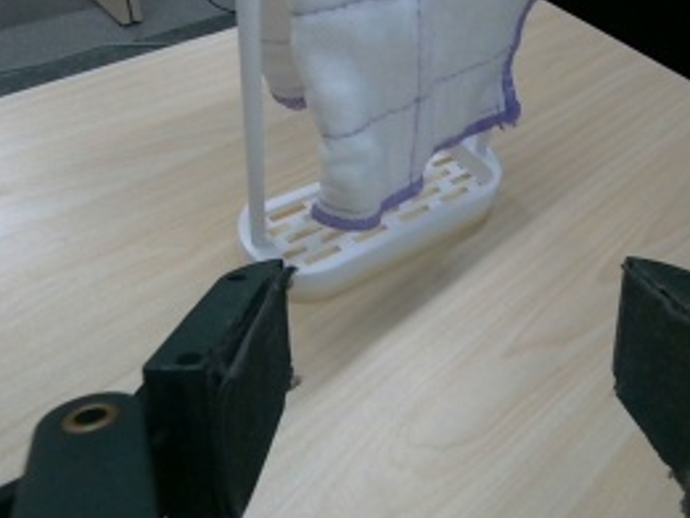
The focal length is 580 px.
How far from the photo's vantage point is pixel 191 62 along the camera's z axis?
0.437m

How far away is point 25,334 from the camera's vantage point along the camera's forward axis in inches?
11.14

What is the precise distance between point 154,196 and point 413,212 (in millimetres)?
150

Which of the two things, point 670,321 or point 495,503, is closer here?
point 670,321

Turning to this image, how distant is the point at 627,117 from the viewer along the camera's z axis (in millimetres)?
441

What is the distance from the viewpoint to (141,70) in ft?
1.395

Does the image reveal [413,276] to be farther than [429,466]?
Yes

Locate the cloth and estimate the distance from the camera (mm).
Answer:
(405, 59), 214 mm

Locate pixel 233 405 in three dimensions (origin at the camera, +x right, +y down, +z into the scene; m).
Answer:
(-0.014, 0.019, 0.074)

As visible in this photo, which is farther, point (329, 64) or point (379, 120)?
point (379, 120)

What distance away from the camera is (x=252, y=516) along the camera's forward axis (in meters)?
0.236

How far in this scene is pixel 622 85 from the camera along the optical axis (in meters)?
0.472

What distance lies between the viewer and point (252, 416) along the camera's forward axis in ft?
0.265

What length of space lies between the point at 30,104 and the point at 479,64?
294 millimetres

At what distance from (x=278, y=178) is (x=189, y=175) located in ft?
0.174

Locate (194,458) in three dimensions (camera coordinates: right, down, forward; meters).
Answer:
(-0.018, 0.024, 0.072)

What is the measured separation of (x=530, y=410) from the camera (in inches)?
10.71

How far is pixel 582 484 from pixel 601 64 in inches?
15.24
